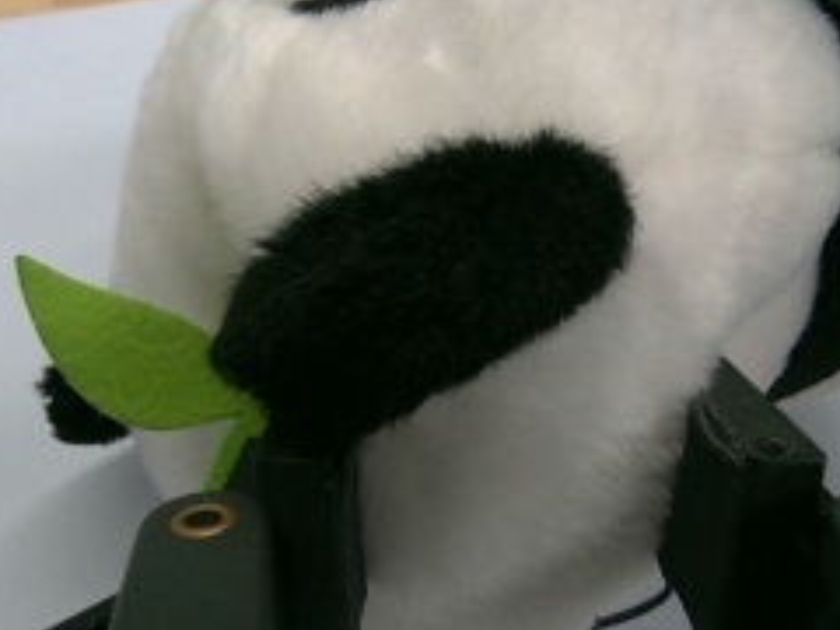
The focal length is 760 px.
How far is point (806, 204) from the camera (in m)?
0.11
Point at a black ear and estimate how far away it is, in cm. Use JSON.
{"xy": [435, 260], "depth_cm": 9.3}
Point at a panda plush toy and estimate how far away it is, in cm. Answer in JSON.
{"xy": [537, 169], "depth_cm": 9.5}
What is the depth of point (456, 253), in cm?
9.3
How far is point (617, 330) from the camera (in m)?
0.10
